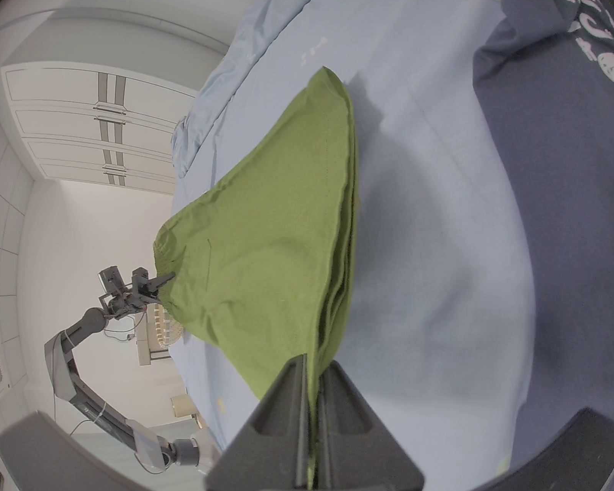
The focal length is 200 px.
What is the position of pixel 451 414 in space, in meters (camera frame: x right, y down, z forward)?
(0.078, 0.089, 0.068)

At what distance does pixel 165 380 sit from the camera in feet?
7.741

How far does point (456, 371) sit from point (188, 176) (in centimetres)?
97.0

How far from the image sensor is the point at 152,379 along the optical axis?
2202 millimetres

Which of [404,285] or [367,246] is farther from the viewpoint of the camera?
[367,246]

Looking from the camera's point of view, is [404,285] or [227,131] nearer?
[404,285]

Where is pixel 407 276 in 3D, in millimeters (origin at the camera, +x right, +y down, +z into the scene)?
(57, 17, 103)

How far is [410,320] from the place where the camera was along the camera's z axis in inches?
3.85

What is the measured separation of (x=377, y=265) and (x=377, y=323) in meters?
0.036

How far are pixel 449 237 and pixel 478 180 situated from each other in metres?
0.033

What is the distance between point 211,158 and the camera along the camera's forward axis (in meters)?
0.452

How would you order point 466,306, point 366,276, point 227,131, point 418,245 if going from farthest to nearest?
point 227,131, point 366,276, point 418,245, point 466,306

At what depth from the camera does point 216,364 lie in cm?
31.3

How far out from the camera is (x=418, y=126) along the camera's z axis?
0.339 ft

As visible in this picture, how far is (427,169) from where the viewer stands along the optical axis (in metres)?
0.099

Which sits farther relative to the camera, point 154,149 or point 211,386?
point 154,149

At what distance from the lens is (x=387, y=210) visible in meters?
0.116

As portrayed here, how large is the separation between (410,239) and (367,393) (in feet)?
0.339

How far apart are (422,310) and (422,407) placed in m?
0.058

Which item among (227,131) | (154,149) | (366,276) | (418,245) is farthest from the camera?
(154,149)

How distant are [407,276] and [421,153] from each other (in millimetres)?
73

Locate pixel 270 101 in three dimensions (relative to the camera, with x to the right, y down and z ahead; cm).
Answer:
(-5.5, -21.8, 26.0)

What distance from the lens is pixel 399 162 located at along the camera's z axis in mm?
112
